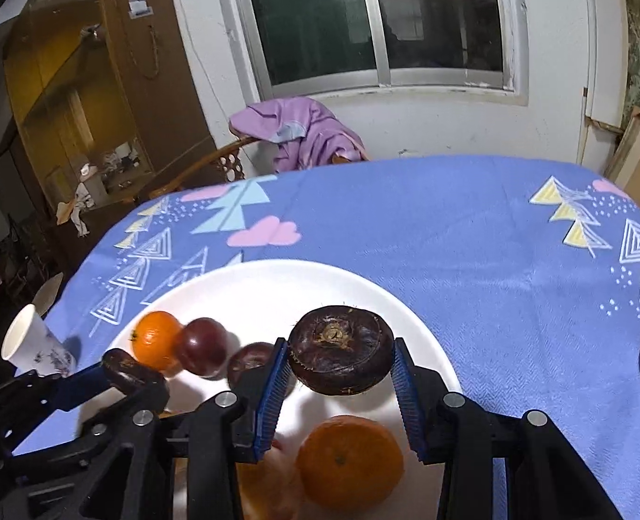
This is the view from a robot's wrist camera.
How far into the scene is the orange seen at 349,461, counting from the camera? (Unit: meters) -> Somewhere near 0.092 m.
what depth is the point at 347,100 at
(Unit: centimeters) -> 103.8 cm or so.
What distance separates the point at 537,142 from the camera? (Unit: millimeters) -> 877 mm from the camera.
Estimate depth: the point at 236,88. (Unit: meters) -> Depth: 1.069 m.
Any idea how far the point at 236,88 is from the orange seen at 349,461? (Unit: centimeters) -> I get 134.1 cm.
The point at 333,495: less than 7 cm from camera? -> nope
